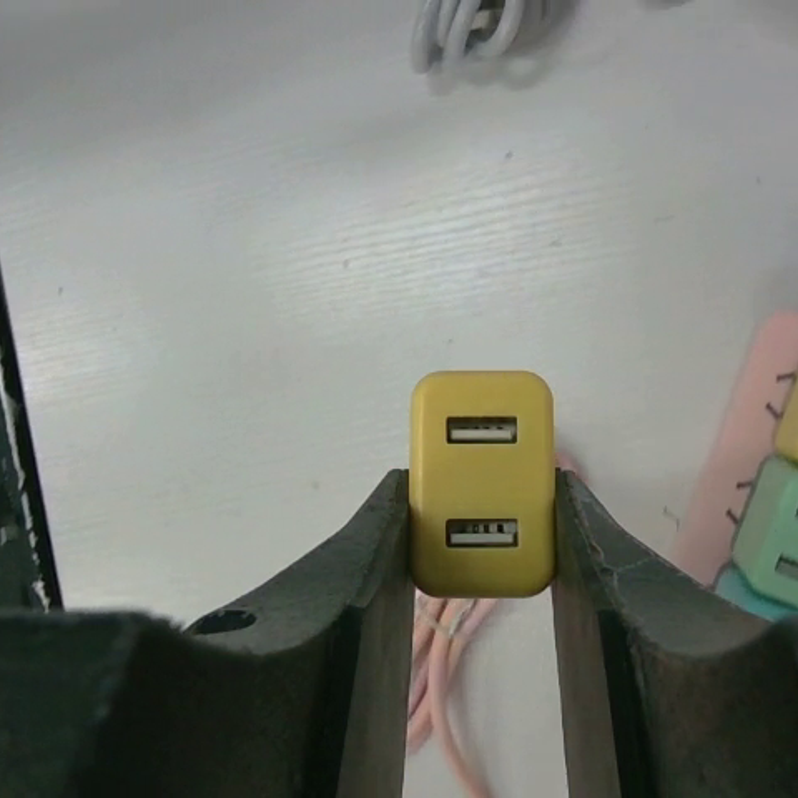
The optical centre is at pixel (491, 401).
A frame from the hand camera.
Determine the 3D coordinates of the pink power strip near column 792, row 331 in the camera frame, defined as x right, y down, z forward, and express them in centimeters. (10.9, -2.5, 26.1)
